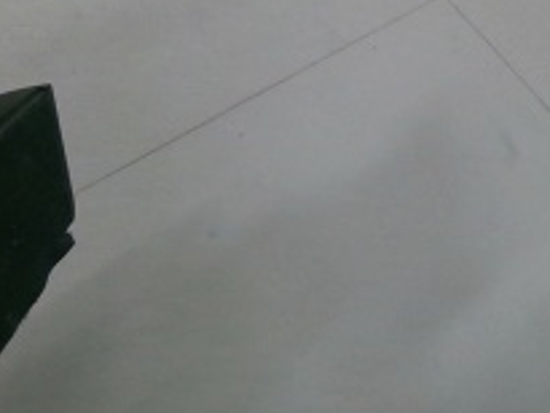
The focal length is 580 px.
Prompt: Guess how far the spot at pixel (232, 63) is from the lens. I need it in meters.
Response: 0.15

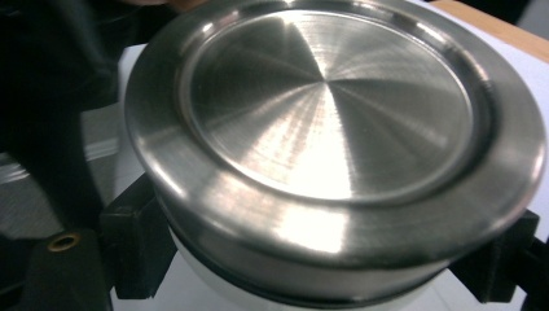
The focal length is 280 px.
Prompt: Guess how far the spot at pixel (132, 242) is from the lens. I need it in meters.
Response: 0.06

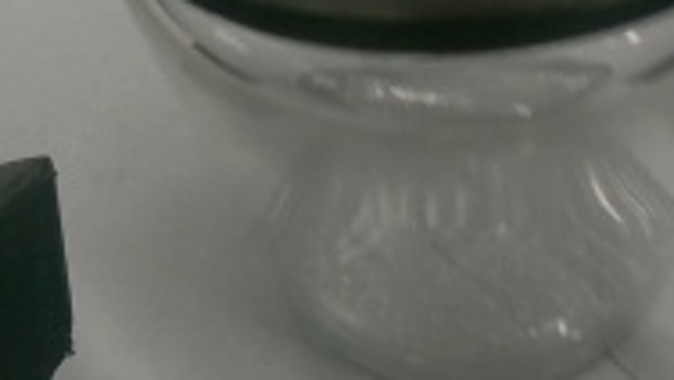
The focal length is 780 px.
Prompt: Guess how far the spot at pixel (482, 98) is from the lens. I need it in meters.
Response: 0.16

